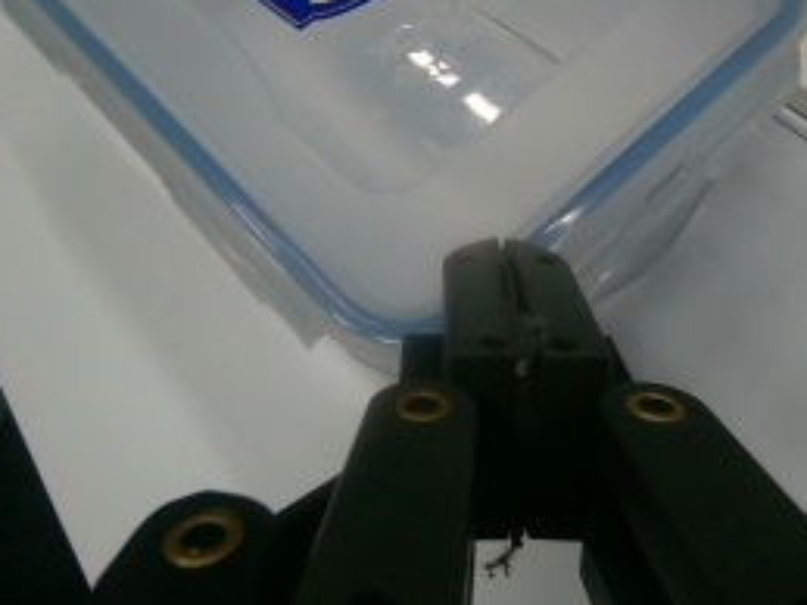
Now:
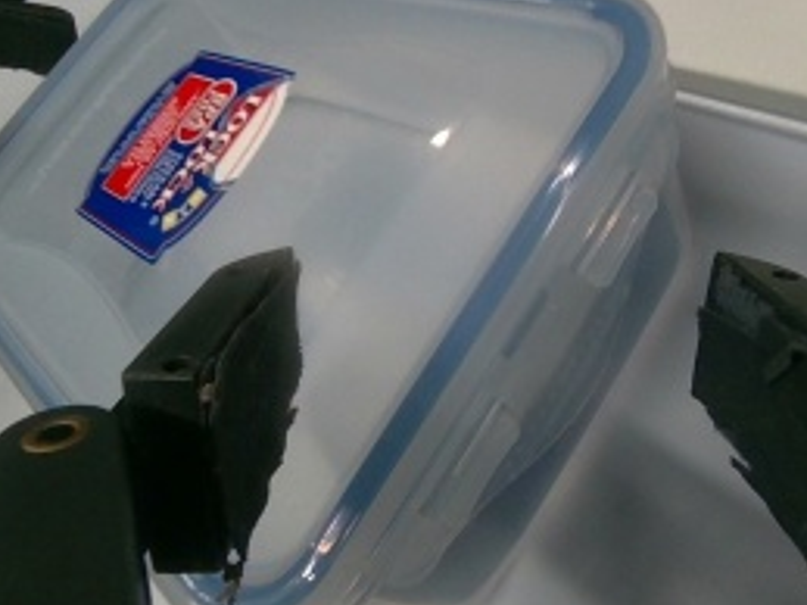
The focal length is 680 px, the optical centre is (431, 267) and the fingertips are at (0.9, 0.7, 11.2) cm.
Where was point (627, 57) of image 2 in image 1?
[783, 13]
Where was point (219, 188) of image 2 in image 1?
out of view
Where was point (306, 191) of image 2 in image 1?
[478, 16]
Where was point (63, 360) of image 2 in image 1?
[171, 89]
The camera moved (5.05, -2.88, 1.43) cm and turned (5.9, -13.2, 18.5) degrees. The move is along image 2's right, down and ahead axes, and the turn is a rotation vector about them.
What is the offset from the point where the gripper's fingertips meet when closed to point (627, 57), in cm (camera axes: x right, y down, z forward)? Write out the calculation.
Same point in image 1: (783, 13)
Lens distortion: small
Without the rotation = (783, 13) rotated by (-5.9, 13.2, -18.5) degrees = (882, -74)
Shift in x = 882 - 627 = 255 px
Pixels from centre = 882 - 431 = 451 px
Depth = (focal length * move right - pixels from centre * move ahead) / shift = (680 * 5.05 - 451 * 1.43) / 255 = (3434 - 644.93) / 255 = 2789.07 / 255 = 10.9 cm
Right of the camera = (x - centre x) * depth / focal length = (627 - 431) * 10.9 / 680 = 3.1 cm
Down from the camera = (y - centre y) * depth / focal length = (57 - 267) * 10.9 / 680 = -3.4 cm
From the fingertips = (right, down, depth) - fingertips = (3.1, -3.4, 10.9) - (0.9, 0.7, 11.2) = (2.2, -4.1, -0.3) cm
Between the fingers? no
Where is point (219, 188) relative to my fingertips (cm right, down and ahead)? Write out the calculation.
Same point in image 1: out of view, so can't triangulate
Depth ~ 13.9 cm
Right of the camera = (x - centre x) * depth / focal length = (219 - 431) * 13.9 / 680 = -4.3 cm
Down from the camera = (y - centre y) * depth / focal length = (188 - 267) * 13.9 / 680 = -1.6 cm
From the fingertips = (right, down, depth) - fingertips = (-4.3, -1.6, 13.9) - (0.9, 0.7, 11.2) = (-5.2, -2.3, 2.7) cm
Between the fingers? no
